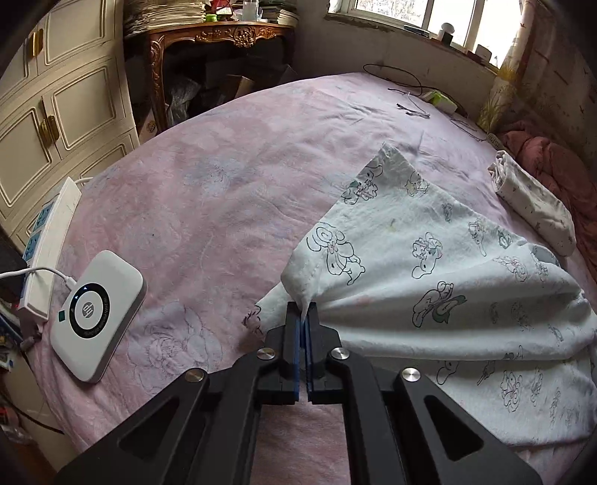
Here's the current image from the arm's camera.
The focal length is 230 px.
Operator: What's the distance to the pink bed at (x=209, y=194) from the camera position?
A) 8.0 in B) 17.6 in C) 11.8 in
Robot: A) 8.0 in
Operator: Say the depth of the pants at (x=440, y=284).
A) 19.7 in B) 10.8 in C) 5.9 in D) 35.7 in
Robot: C) 5.9 in
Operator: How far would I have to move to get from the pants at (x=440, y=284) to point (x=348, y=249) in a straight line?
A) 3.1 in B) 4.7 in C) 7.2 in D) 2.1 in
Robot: A) 3.1 in
